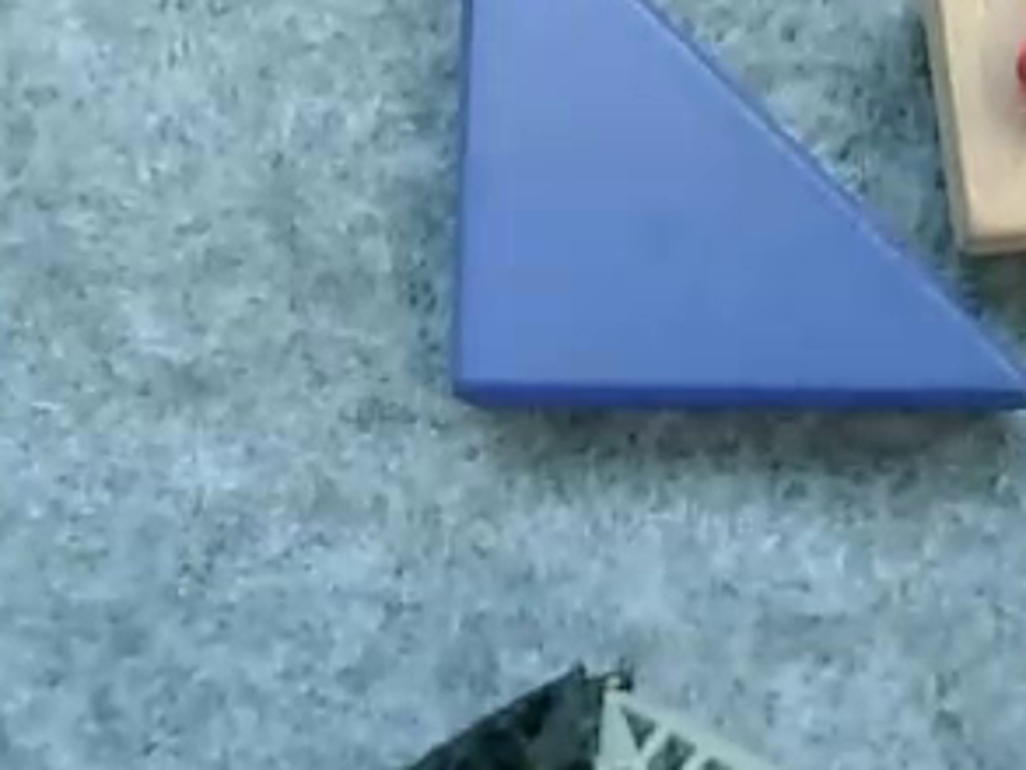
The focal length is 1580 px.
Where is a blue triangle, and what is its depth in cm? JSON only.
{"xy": [656, 246], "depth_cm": 12.8}
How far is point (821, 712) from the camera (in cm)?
13.2
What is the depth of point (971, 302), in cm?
13.6
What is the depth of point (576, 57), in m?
0.13
